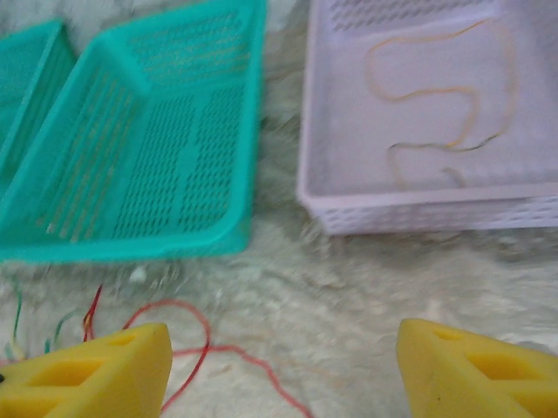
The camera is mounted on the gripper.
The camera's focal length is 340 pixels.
How far does point [68, 140] lie from the point of view of this shot?
(a) 179.7 cm
(b) 85.1 cm
(c) 40.3 cm
(d) 19.1 cm
c
How far does point [398, 124] lie from the point of view of this shot?
(a) 38.5 cm
(b) 98.1 cm
(c) 61.4 cm
(d) 156.6 cm
a
How far does point [187, 153] lie from the point of view of this shot?
(a) 45.1 cm
(b) 28.3 cm
a
How far does point [207, 333] lie from the point of view of this shot?
(a) 13.9 cm
(b) 21.2 cm
(c) 32.3 cm
c
How far does point [24, 321] lie from the point of view of this shot?
(a) 26.3 cm
(b) 56.9 cm
(c) 83.7 cm
(d) 38.7 cm
d
